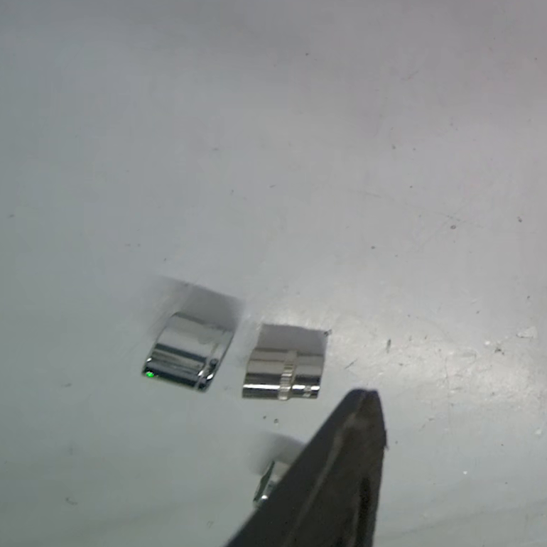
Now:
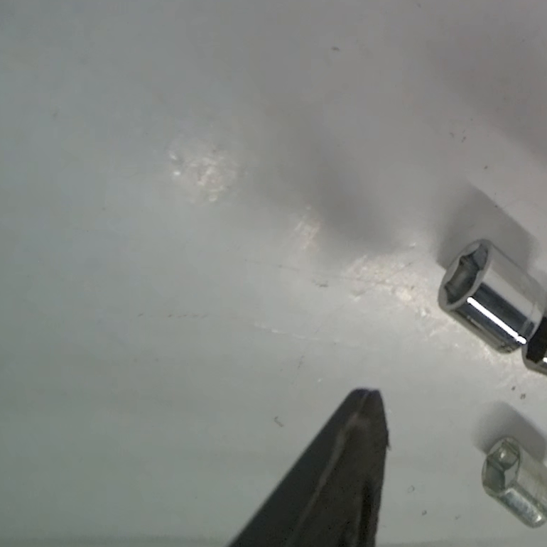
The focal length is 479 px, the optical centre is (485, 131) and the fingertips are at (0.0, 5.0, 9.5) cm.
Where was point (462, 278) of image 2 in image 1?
[155, 346]
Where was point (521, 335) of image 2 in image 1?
[206, 373]
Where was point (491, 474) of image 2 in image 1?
[259, 491]
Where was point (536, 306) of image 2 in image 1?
[218, 347]
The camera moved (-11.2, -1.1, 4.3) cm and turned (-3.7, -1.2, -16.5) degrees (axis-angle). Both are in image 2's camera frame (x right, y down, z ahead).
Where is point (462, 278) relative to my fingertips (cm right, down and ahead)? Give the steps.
Same point in image 1: (155, 346)
Lens distortion: small
Without the rotation = (155, 346) rotated by (3.7, 1.2, 16.5) degrees = (135, 211)
Disparity in x = 135 - 462 = -327 px
Pixels from centre = 135 - 485 = -350 px
Depth = (focal length * move right - pixels from centre * move ahead) / disparity = (479 * (-11.2) - (-350) * 4.3) / (-327) = (-5364.8 - (-1505)) / (-327) = -3859.8 / (-327) = 11.8 cm
Right of the camera ≈ -0.6 cm
Down from the camera ≈ 3.4 cm
From the fingertips = (right, down, depth) - fingertips = (-0.6, 3.4, 11.8) - (0.0, 5.0, 9.5) = (-0.6, -1.6, 2.3) cm
Between the fingers? no
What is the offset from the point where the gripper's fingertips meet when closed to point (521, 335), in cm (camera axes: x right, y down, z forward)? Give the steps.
Same point in image 1: (206, 373)
Lens distortion: small
Without the rotation = (206, 373) rotated by (3.7, 1.2, 16.5) degrees = (175, 250)
Disparity in x = 175 - 521 = -346 px
Pixels from centre = 175 - 485 = -310 px
Depth = (focal length * move right - pixels from centre * move ahead) / disparity = (479 * (-11.2) - (-310) * 4.3) / (-346) = (-5364.8 - (-1333)) / (-346) = -4031.8 / (-346) = 11.7 cm
Right of the camera ≈ 0.9 cm
Down from the camera ≈ 4.6 cm
From the fingertips = (right, down, depth) - fingertips = (0.9, 4.6, 11.7) - (0.0, 5.0, 9.5) = (0.9, -0.4, 2.2) cm
Between the fingers? no
